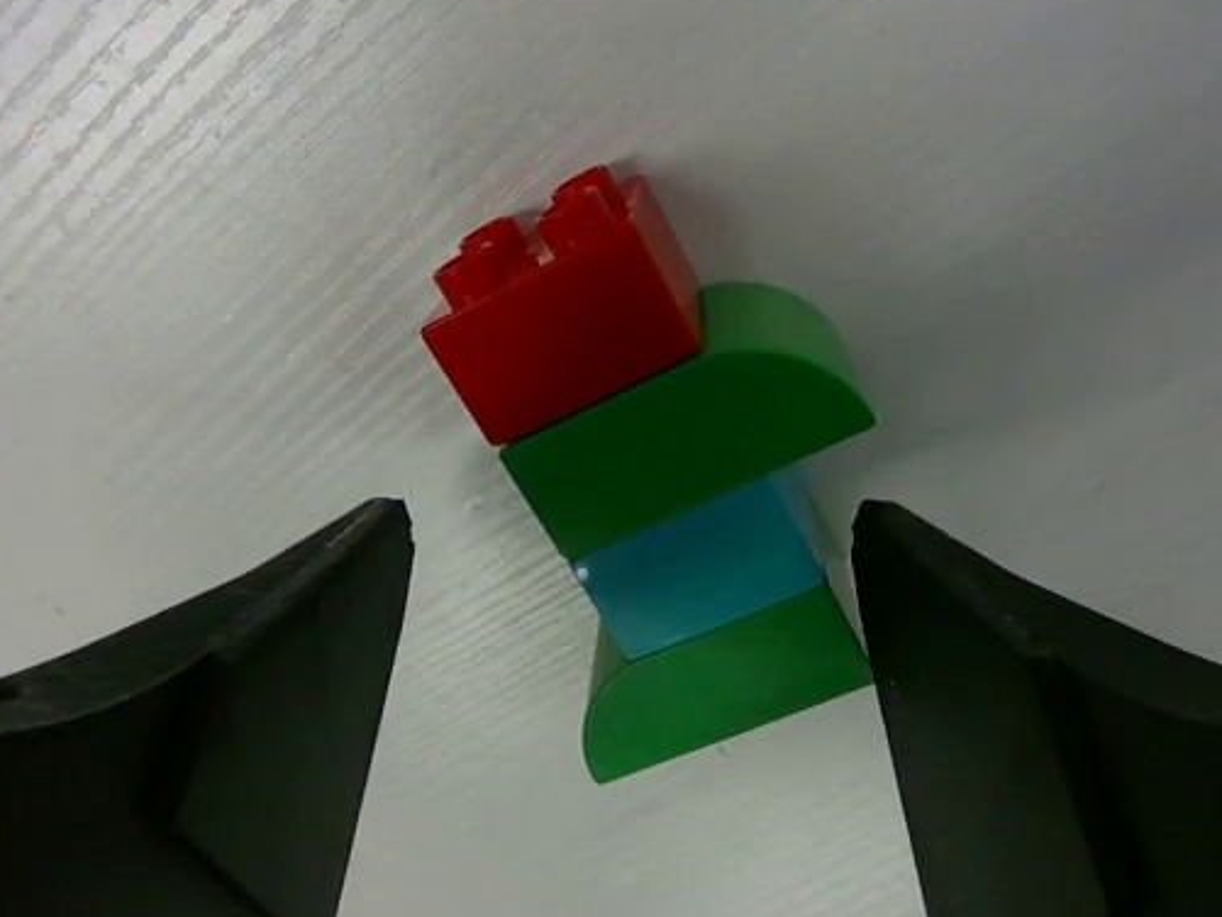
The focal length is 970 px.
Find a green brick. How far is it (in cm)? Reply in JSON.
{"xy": [667, 703], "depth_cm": 13.9}
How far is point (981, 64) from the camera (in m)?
0.134
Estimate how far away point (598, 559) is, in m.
0.130
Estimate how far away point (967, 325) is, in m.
0.148
